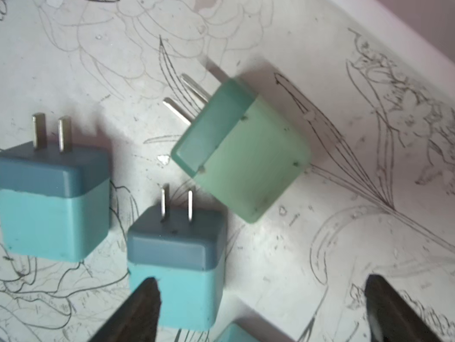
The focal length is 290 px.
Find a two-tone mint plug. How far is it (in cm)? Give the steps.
Pixel: (241, 151)
Endpoints: (192, 178), (263, 99)
Size in the image = √((263 − 192)² + (178 − 99)²) = 106 px
Real size ≈ 4.1 cm
Depth = focal length × real size / size in the image = 290 × 4.1 / 106 = 11.2 cm
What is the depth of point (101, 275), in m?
0.162
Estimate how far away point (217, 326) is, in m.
0.162
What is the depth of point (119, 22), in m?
0.136
